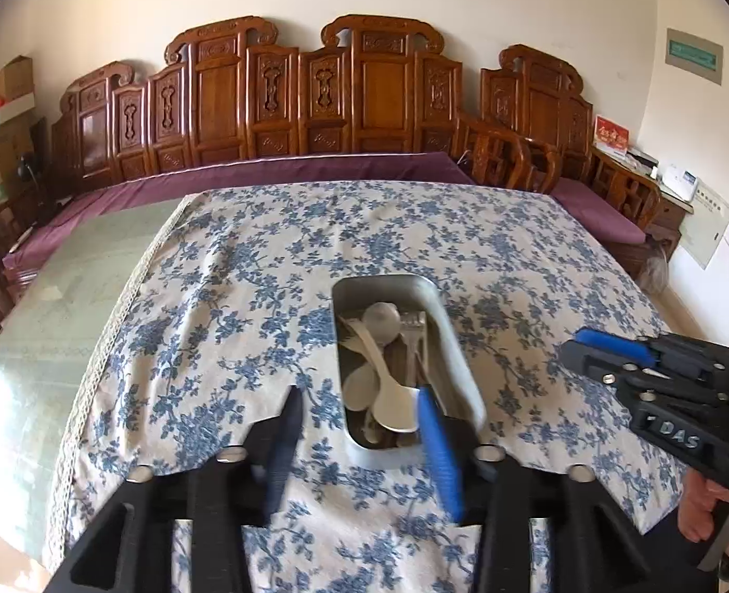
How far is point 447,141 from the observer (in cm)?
129.1

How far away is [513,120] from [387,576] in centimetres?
166.9

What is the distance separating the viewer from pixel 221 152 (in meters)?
1.202

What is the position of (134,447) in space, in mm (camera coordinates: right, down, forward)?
(-243, 154, 244)

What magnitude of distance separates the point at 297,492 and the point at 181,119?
4.904ft

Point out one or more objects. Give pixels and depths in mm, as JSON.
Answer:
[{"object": "blue-flowered tablecloth", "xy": [237, 323], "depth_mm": 386}, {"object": "grey metal tray", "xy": [458, 355], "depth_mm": 309}, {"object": "metal spoon", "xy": [380, 318], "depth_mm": 361}, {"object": "fork", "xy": [414, 323], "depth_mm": 362}, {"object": "large white spoon", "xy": [395, 407], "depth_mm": 278}]

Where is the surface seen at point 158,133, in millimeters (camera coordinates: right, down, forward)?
(-933, -761, 1098)

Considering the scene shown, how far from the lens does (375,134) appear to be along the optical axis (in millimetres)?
1251

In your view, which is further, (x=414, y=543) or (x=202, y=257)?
(x=202, y=257)

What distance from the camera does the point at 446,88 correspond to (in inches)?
46.04

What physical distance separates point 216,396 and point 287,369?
0.086m

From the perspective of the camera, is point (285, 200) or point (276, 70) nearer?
point (285, 200)

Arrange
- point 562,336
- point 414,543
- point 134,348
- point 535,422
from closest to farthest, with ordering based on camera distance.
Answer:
point 414,543, point 535,422, point 134,348, point 562,336

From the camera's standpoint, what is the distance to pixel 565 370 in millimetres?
351

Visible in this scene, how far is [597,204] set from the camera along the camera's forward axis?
1.095 meters

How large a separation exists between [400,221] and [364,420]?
1.345 feet

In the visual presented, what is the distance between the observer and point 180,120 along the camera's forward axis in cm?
109.5

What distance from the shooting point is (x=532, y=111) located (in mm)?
1221
